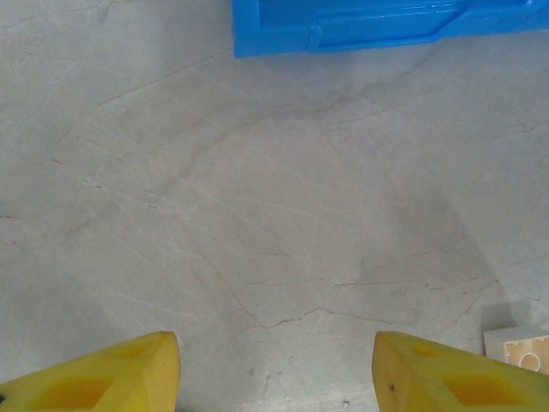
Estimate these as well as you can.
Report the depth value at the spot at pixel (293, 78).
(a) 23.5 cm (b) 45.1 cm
(a) 23.5 cm
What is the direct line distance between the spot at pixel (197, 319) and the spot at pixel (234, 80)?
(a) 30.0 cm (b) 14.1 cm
(b) 14.1 cm
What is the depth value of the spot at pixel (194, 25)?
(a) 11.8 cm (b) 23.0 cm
(b) 23.0 cm
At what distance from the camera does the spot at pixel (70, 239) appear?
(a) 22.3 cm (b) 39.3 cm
(a) 22.3 cm
